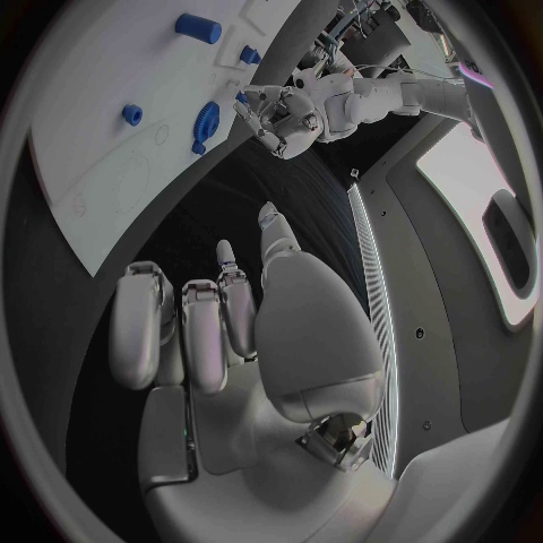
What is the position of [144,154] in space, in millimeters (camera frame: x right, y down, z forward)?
(-147, -112, 127)

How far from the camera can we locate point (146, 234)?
251 millimetres

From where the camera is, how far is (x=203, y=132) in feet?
0.68

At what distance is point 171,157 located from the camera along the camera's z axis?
0.19 m

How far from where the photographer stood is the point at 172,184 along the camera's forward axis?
0.28m

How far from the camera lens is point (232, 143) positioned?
47.2cm

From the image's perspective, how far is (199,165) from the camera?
35.3 centimetres

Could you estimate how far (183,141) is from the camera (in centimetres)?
19.2

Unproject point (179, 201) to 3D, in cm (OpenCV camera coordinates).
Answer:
(-22.2, -13.9, 33.4)

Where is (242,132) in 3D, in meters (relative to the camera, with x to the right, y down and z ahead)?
(-0.095, -0.429, 0.498)

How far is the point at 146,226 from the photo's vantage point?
24.3cm

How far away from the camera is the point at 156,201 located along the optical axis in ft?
0.82
